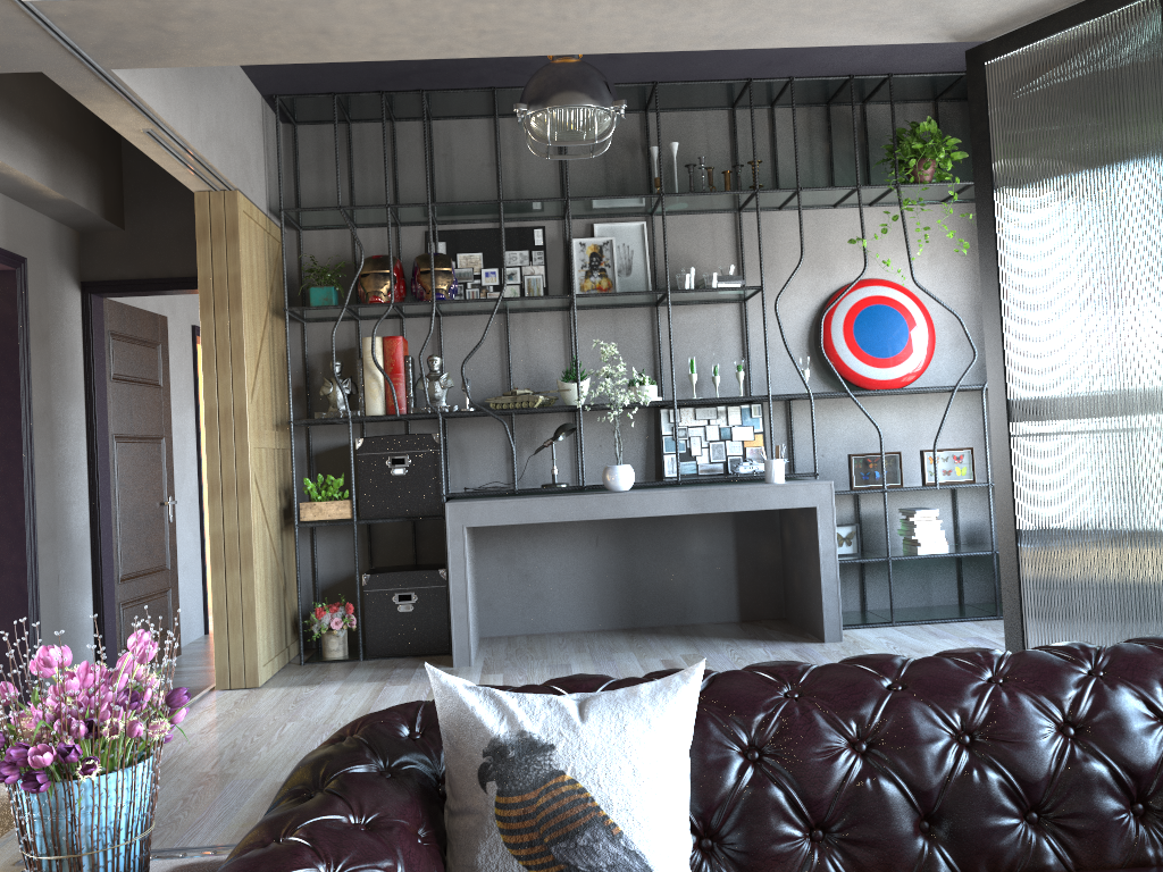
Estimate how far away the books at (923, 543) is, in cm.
609.7
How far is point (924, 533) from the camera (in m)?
6.09
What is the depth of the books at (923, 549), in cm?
609.4
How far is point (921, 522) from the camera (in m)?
6.10
